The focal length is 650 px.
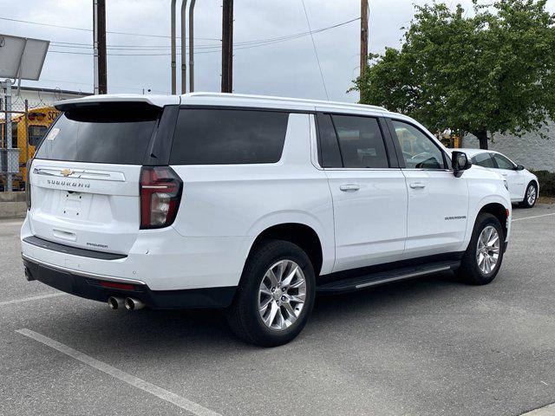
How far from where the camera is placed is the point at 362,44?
2489 cm

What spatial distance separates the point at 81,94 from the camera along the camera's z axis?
36156 mm

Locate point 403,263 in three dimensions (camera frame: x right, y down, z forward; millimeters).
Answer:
(1202, 533, 6176)

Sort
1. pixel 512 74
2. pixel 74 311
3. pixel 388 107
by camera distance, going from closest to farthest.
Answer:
pixel 74 311 < pixel 512 74 < pixel 388 107

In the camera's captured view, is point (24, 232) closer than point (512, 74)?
Yes

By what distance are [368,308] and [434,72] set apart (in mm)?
17708

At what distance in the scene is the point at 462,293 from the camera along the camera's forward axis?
6965mm

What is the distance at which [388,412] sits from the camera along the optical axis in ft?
12.5

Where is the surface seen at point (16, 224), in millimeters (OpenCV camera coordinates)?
(-5353, 347, 13312)

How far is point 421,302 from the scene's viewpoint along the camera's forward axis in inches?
257

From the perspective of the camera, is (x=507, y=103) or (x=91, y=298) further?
(x=507, y=103)

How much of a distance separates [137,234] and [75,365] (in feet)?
3.46

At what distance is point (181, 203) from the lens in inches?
171

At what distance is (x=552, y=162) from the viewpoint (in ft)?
92.2

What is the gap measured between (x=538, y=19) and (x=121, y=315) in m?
20.0

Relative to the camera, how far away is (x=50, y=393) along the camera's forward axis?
157 inches

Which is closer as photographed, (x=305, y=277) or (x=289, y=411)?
(x=289, y=411)

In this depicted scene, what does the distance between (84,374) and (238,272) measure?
124 cm

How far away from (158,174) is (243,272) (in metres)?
0.98

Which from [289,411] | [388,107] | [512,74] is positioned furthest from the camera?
[388,107]

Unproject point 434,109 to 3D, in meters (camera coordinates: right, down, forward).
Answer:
(5.53, -3.46, 22.77)

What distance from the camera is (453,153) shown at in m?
6.72

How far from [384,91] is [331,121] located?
19.2 meters
